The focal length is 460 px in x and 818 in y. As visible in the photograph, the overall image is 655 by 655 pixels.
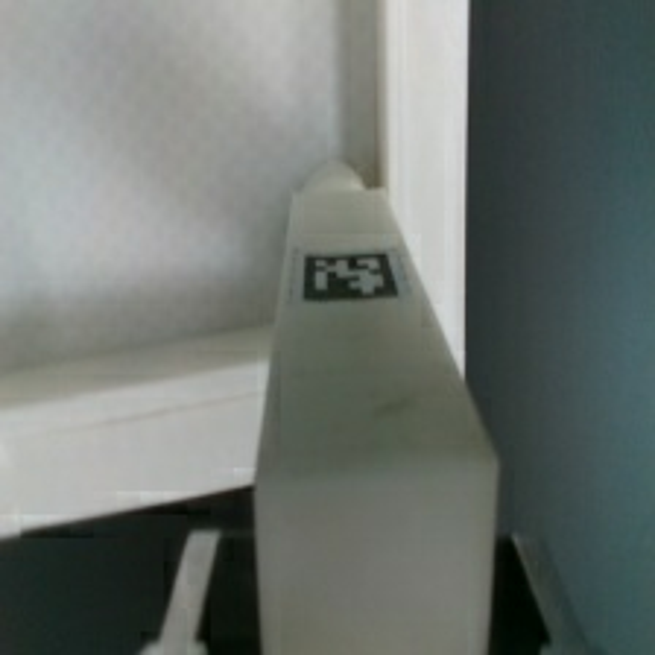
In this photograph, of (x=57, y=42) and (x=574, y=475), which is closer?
(x=57, y=42)

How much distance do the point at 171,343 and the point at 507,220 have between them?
0.15 m

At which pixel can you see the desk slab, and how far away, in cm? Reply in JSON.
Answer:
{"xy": [147, 206], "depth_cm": 19.1}

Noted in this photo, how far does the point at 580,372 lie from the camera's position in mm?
211

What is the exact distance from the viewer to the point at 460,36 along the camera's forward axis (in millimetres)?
162

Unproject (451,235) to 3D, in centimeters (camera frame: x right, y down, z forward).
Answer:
(4.5, -1.8, 17.2)

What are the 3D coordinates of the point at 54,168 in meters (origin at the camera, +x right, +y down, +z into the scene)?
(-0.112, -0.035, 0.187)

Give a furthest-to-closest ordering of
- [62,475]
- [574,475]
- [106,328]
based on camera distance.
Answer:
1. [574,475]
2. [106,328]
3. [62,475]

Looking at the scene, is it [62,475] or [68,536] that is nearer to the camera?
[62,475]

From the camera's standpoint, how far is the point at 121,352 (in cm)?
19.7

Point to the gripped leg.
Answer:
(366, 440)

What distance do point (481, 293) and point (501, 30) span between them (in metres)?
0.06

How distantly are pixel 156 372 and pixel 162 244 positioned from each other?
0.03 m

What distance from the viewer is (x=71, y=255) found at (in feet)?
0.63

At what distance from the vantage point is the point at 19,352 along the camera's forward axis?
0.646 ft

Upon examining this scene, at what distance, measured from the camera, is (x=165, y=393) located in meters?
0.17

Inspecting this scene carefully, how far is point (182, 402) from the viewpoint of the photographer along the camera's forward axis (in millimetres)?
175

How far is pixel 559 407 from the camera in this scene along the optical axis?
21.4cm

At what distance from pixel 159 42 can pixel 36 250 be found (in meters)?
0.07
